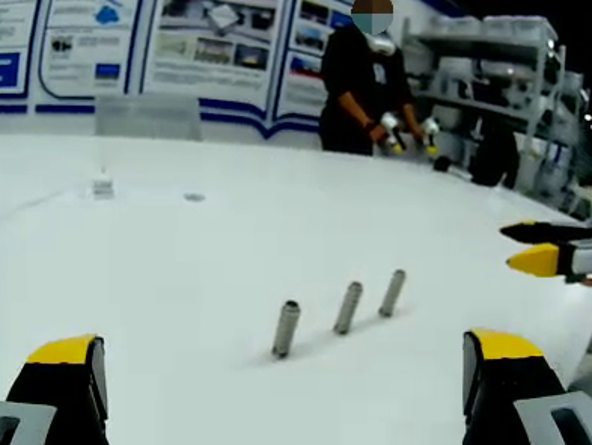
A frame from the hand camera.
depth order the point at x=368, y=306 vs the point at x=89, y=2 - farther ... The point at x=89, y=2.
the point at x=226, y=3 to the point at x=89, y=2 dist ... 0.98 m.
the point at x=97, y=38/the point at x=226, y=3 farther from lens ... The point at x=226, y=3.
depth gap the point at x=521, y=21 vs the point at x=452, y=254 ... 1.04 m.
